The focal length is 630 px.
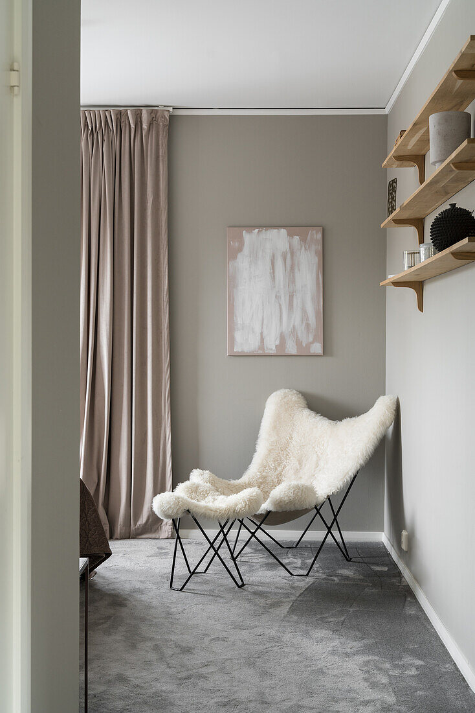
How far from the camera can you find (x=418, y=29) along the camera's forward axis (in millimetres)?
3020

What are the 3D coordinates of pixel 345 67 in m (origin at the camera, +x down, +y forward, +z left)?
(-1.59, 3.46, -0.60)

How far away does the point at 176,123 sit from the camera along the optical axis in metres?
4.10

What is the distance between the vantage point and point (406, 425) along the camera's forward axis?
11.3 ft

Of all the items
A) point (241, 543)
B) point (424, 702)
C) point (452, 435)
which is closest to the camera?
point (424, 702)

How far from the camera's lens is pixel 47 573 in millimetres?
1413

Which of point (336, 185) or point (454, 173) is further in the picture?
point (336, 185)

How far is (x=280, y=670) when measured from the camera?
2.39 meters

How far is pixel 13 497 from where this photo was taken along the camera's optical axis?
4.17 feet

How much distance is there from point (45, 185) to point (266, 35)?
7.00 feet

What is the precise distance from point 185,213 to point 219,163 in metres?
0.40

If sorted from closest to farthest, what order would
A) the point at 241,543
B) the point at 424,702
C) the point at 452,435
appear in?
the point at 424,702 < the point at 452,435 < the point at 241,543

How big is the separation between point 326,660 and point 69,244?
1.89m

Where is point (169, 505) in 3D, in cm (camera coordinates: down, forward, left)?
(72, 304, 33)

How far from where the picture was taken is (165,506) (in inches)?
120

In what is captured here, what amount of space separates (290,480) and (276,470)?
0.34 feet

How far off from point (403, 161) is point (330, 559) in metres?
2.24

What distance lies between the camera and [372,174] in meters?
4.07

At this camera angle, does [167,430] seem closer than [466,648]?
No

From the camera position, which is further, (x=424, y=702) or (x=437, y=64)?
(x=437, y=64)

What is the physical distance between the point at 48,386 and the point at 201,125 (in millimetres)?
3112

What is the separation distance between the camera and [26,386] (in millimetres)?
1302

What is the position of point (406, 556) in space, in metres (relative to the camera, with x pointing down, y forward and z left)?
(1.08, 3.41, -0.91)
